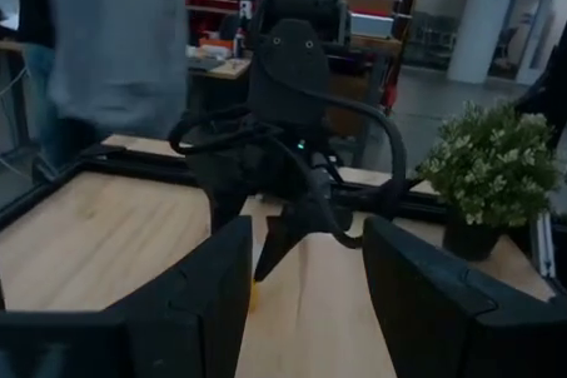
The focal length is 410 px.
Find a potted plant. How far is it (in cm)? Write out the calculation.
Position in the image: (491, 168)
Edge pixels: (448, 122), (525, 223)
Apparent span = √((525 − 448)² + (223 − 122)²) = 127 px
Actual span ≈ 15.8 cm
Distance = focal length × actual span ÷ apparent span = 410 × 15.8 ÷ 127 = 51.0 cm
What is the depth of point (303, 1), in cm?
35.5
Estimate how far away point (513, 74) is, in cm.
499.7
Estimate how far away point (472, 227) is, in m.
0.559
